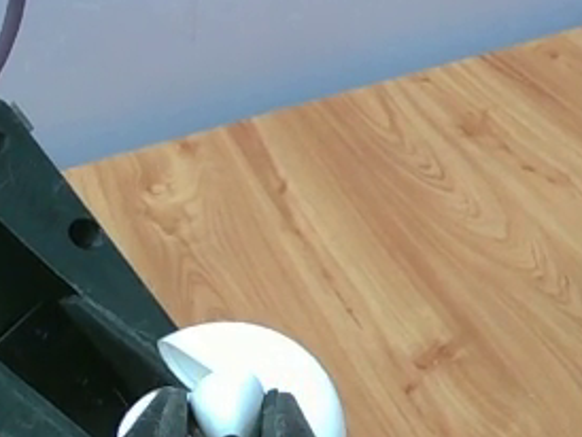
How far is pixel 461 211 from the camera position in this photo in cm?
61.7

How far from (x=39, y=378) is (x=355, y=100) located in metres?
0.571

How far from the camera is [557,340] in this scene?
0.509 m

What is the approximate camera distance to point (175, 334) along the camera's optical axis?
17.2cm

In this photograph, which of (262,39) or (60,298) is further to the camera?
(262,39)

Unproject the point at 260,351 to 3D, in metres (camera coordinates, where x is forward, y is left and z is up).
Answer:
(0.162, 0.006, -0.026)

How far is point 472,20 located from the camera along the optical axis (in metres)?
0.816

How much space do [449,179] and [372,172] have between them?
0.060 meters

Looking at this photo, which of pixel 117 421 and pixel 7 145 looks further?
pixel 117 421

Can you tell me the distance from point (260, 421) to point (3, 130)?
109 millimetres

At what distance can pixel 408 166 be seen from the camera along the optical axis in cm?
66.8

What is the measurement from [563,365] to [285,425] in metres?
0.411

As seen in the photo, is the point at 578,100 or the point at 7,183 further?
the point at 578,100

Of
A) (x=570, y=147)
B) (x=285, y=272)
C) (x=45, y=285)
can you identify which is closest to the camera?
(x=45, y=285)

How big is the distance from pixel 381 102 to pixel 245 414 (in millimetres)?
636

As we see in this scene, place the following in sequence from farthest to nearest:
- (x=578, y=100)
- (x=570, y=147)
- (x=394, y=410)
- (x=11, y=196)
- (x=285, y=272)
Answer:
(x=578, y=100), (x=570, y=147), (x=285, y=272), (x=394, y=410), (x=11, y=196)

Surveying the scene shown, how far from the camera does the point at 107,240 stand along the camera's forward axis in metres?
0.202

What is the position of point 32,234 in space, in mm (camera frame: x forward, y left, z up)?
(197, 62, -4)

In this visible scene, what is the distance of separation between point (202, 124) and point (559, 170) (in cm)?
31.9

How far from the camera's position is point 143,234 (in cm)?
63.0

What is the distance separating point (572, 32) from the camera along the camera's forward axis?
819 millimetres

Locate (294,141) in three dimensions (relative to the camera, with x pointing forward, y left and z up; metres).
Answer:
(0.711, -0.002, 0.064)

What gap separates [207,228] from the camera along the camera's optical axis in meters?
0.628
